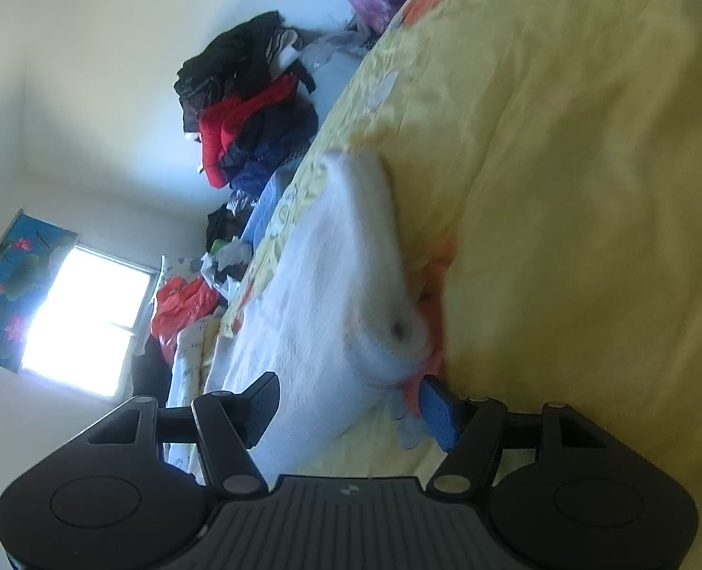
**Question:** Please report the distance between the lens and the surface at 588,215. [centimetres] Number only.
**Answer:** 10.1

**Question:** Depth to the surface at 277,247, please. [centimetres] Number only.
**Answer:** 49.5

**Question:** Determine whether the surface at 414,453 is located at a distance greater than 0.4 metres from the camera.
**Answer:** Nope.

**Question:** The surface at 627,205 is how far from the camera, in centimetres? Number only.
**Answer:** 8.8

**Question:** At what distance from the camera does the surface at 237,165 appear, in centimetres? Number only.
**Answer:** 155.0

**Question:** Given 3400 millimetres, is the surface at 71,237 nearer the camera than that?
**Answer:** Yep.

